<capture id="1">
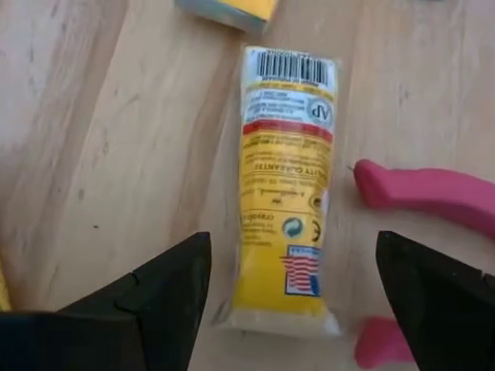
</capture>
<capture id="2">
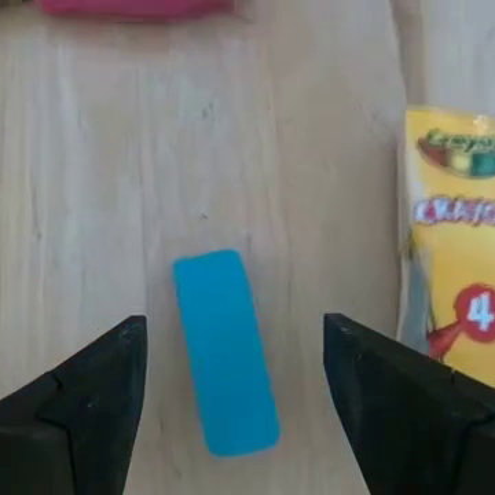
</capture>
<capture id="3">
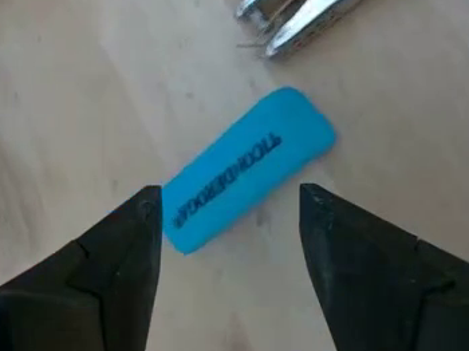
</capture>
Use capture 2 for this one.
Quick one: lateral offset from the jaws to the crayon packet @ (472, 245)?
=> Right 2.9 in.
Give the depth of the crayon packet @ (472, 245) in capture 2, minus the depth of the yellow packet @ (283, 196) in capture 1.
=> 1.4 in.
